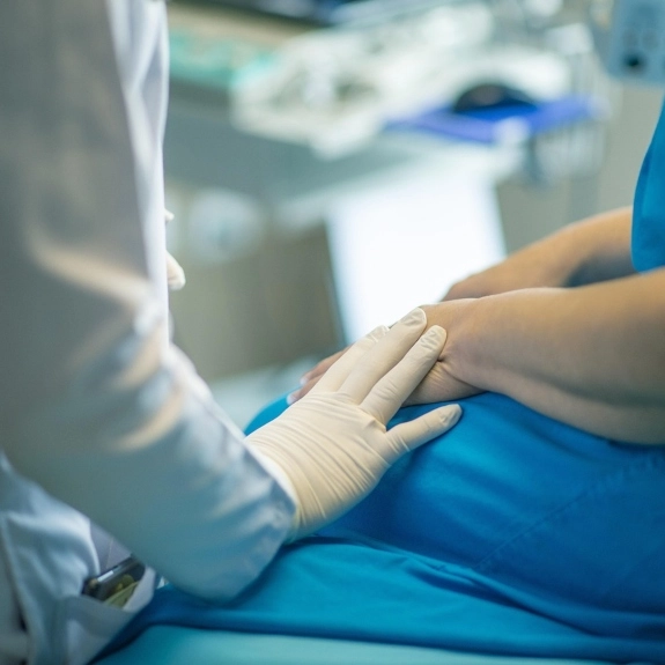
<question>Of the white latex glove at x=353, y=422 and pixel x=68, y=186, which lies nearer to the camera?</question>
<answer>pixel x=68, y=186</answer>
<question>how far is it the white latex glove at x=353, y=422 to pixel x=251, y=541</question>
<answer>112 millimeters</answer>
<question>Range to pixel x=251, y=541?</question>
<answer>1003 millimeters</answer>
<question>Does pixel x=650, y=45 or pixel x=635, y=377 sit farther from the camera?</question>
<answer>pixel x=650, y=45</answer>
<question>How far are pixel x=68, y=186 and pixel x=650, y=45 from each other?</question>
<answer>765 millimeters</answer>
